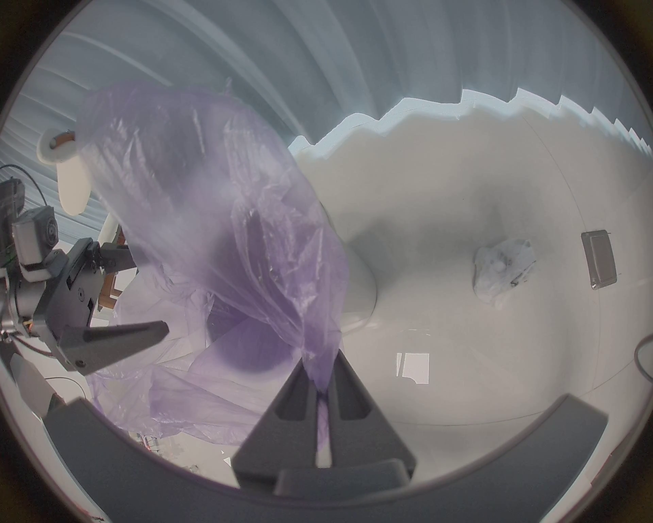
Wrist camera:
For pixel column 429, row 339 and pixel column 418, row 262, which is farther from the camera?

pixel column 418, row 262

In terms of distance from the camera, by what margin does pixel column 390, row 176 exceed pixel column 460, row 330?

0.131 m

i need the depth for pixel column 277, row 115

0.466 m

camera to pixel column 361, row 247 distance pls

0.384 m

What depth would a depth sensor at the camera report for pixel column 352, row 353?

0.338 m

What's the distance between pixel column 361, row 247 and pixel column 429, row 339?

0.232 m

